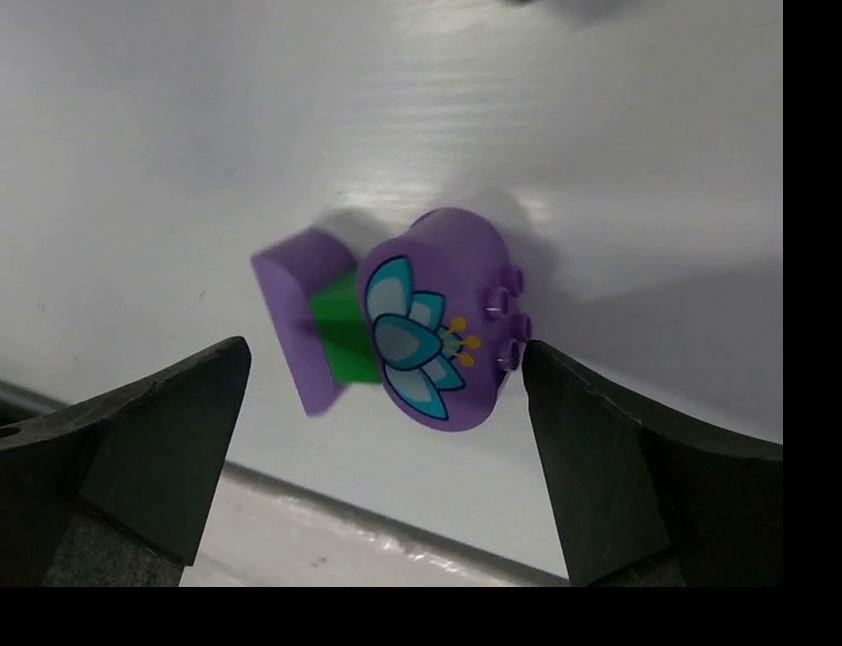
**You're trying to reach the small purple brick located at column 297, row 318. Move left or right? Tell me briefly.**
Left!

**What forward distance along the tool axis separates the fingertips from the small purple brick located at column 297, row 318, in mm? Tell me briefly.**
12 millimetres from the fingertips.

